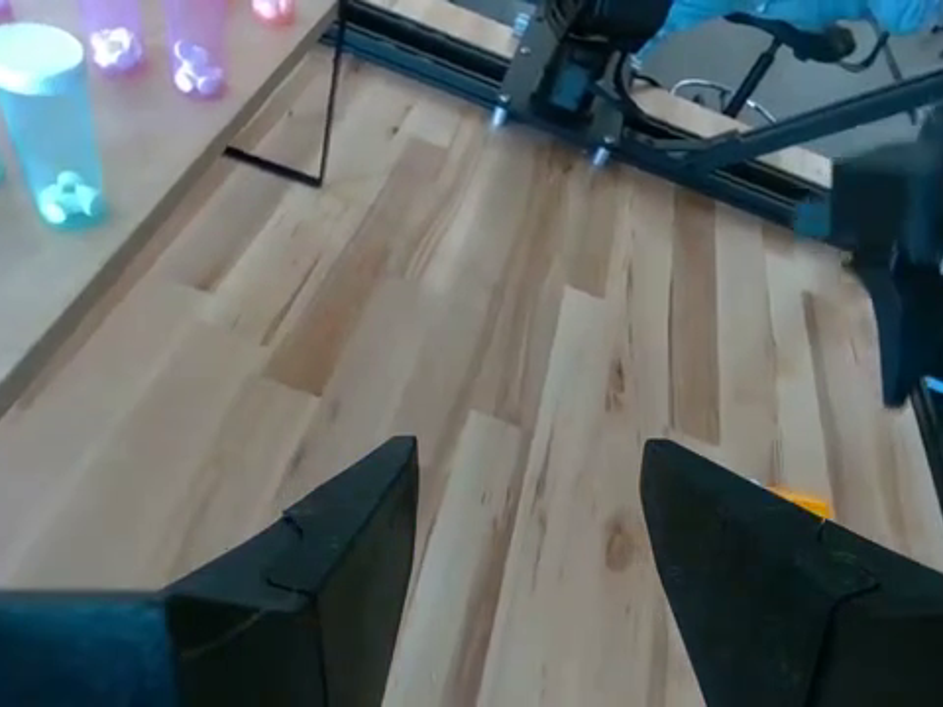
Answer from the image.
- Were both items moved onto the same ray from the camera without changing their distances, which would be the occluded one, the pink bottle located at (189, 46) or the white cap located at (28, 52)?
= the pink bottle
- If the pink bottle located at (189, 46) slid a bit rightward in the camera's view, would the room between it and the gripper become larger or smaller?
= smaller
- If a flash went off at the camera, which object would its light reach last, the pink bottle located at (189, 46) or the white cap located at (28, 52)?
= the pink bottle
